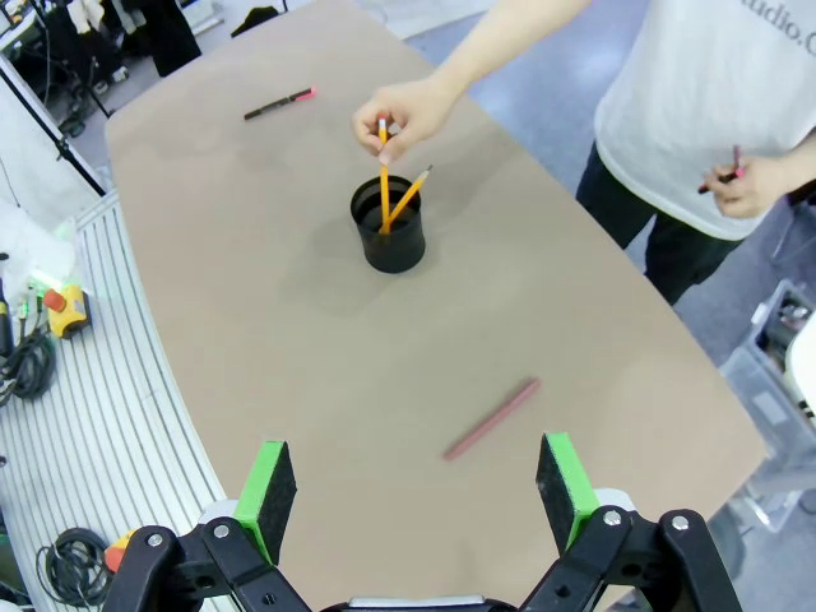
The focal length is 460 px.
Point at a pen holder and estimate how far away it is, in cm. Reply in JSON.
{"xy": [390, 236], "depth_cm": 51.8}
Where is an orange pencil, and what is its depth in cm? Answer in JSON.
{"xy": [383, 179], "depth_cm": 50.4}
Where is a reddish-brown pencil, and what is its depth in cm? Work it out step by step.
Pixel: (491, 417)
Opposite edges: (444, 459), (538, 379)
Size in pixels = sqrt((538 - 444)^2 + (459 - 379)^2) = 123 px
Physical size ≈ 14.2 cm
Distance = focal length * physical size / size in pixels = 460 * 14.2 / 123 = 53.1 cm
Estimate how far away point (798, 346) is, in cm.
50.1
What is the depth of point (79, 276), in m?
0.813
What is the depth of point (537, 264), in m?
0.582
